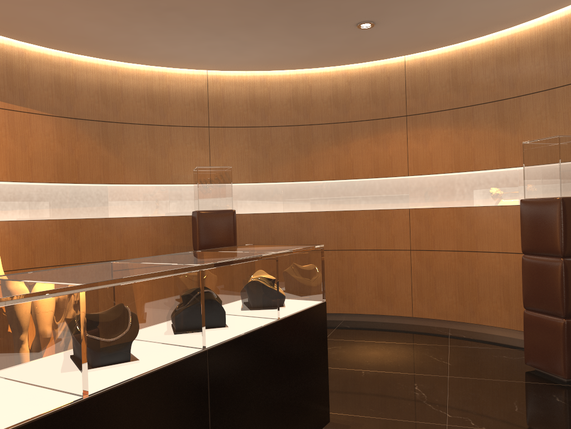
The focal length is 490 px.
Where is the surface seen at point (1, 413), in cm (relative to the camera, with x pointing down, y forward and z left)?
(56, 139, 80)

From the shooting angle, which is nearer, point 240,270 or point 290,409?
point 240,270

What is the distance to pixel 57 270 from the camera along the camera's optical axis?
6.92 ft

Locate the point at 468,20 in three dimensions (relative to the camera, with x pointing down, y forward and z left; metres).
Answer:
(-1.94, 4.95, -1.84)

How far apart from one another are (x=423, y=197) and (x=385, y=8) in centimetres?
236

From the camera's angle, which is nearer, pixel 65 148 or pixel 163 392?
pixel 163 392

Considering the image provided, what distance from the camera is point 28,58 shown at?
5307 millimetres

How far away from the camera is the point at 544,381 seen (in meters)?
4.05

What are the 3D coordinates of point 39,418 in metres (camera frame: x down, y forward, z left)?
(0.61, 1.48, 0.74)

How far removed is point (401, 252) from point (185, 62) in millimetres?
3550

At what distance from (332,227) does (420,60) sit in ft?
7.64

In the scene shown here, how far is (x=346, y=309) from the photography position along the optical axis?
21.2ft

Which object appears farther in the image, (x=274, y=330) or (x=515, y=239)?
(x=515, y=239)

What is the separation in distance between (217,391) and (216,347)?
0.20 meters

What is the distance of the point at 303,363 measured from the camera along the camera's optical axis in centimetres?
295

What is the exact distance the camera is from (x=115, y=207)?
5.96 m

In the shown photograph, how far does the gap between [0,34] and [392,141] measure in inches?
176

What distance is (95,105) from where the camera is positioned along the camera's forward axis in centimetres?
584

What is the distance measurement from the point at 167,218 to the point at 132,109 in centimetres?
142

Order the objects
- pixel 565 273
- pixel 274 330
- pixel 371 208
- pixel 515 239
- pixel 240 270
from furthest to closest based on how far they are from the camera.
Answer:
pixel 371 208 → pixel 515 239 → pixel 565 273 → pixel 274 330 → pixel 240 270

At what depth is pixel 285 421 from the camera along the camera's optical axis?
2752 mm

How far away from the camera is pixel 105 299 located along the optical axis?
1708 mm

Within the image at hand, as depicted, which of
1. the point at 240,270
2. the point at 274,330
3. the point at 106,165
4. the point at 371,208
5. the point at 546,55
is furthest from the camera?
the point at 371,208
